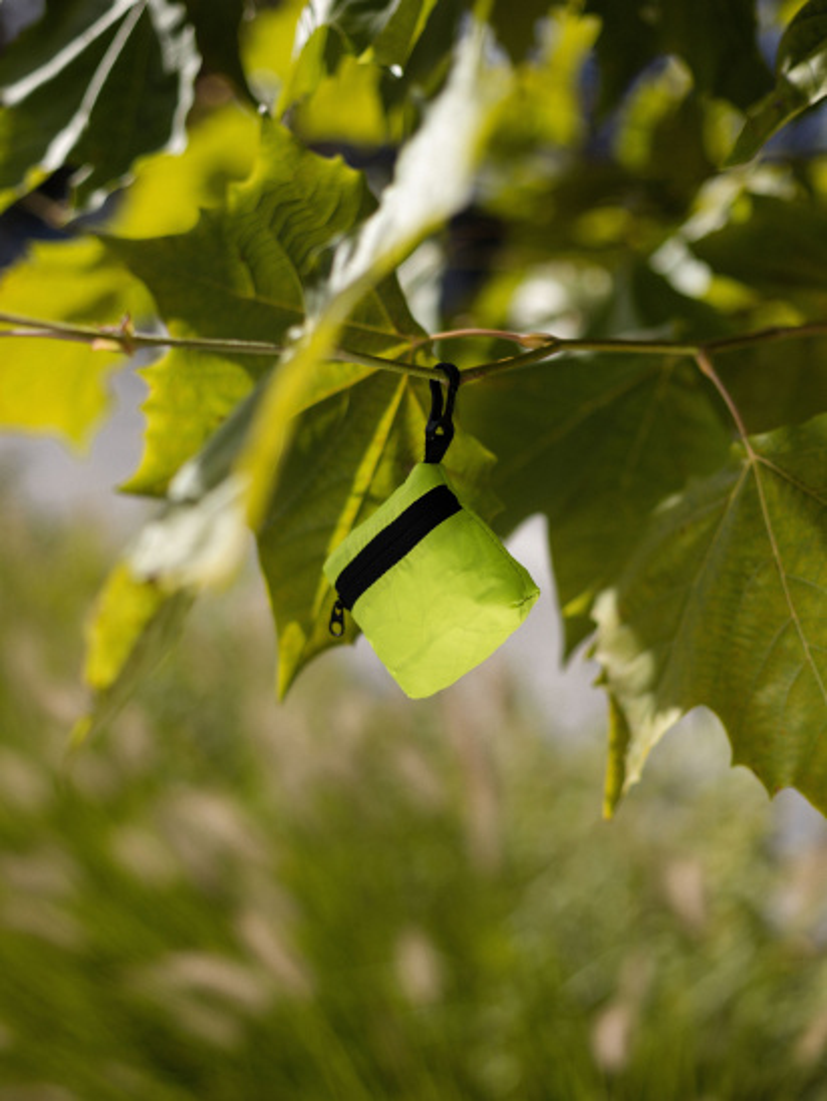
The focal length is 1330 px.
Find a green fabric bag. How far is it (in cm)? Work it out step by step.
Pixel: (428, 578)
Opposite edges: (436, 690), (440, 365)
Apparent size = sqrt((440 - 436)**2 + (690 - 365)**2) = 325 px
Actual size ~ 13.2 cm
Depth = focal length * actual size / apparent size = 1330 * 13.2 / 325 = 54.0 cm
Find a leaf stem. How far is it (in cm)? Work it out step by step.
Pixel: (725, 396)
Opposite edges: (699, 349), (753, 458)
Apparent size = sqrt((753 - 699)**2 + (458 - 349)**2) = 122 px
Actual size ~ 5.8 cm
Depth = focal length * actual size / apparent size = 1330 * 5.8 / 122 = 63.2 cm
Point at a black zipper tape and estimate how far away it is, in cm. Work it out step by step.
Pixel: (390, 548)
Opposite edges: (332, 632), (448, 490)
Apparent size = sqrt((448 - 332)**2 + (632 - 490)**2) = 183 px
Actual size ~ 7.4 cm
Depth = focal length * actual size / apparent size = 1330 * 7.4 / 183 = 53.8 cm
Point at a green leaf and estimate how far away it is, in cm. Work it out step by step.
Pixel: (386, 241)
Opposite edges: (249, 510), (486, 33)
Apparent size = sqrt((486 - 249)**2 + (510 - 33)**2) = 533 px
Actual size ~ 20.7 cm
Depth = focal length * actual size / apparent size = 1330 * 20.7 / 533 = 51.7 cm
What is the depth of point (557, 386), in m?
0.789
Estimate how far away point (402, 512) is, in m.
0.537
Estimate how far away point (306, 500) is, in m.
0.642
